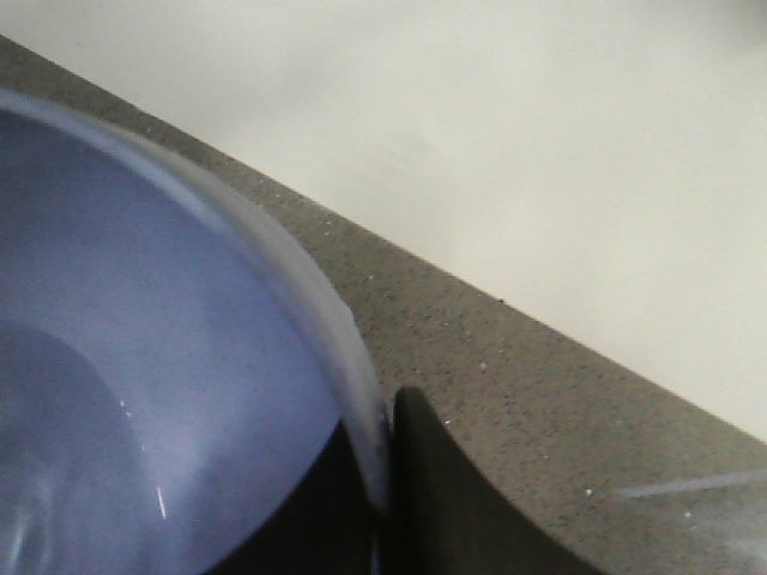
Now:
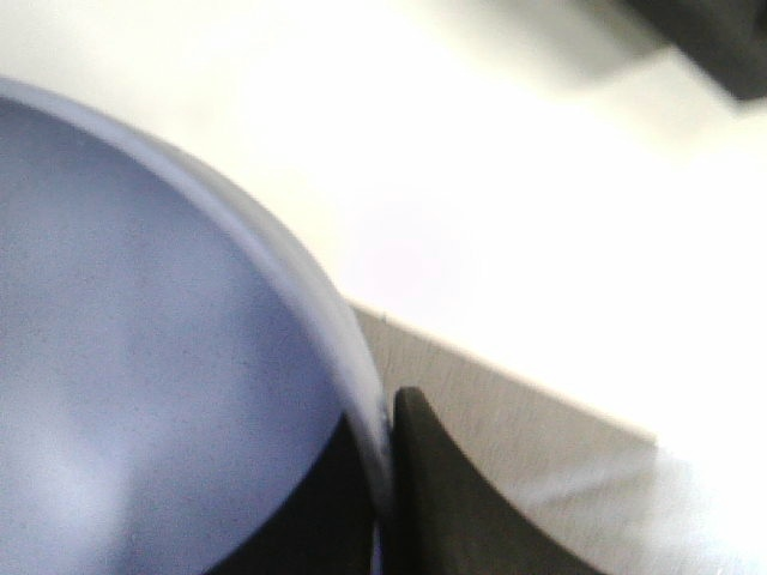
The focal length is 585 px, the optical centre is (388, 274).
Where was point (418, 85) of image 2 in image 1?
[559, 36]
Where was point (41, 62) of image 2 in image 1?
[160, 22]
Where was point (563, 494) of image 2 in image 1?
[696, 499]
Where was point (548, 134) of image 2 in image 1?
[719, 94]
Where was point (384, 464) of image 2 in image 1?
on the gripper
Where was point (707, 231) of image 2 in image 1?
out of view
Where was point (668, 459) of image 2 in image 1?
out of view
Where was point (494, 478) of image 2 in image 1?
[616, 476]
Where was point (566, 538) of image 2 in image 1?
[694, 548]
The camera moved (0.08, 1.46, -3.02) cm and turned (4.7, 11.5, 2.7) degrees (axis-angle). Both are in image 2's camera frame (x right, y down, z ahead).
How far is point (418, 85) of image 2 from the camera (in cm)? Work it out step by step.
In image 1: (559, 36)
Lens distortion: small
Without the rotation = (559, 36) rotated by (-4.7, -11.5, -2.7) degrees = (425, 93)
Shift in y = 93 − 85 = 8 px, too small to triangulate
Depth by eye ≈ 33.5 cm
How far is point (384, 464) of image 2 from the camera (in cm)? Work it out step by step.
In image 1: it moves with the camera, so can't triangulate
Depth by eye ≈ 9.1 cm
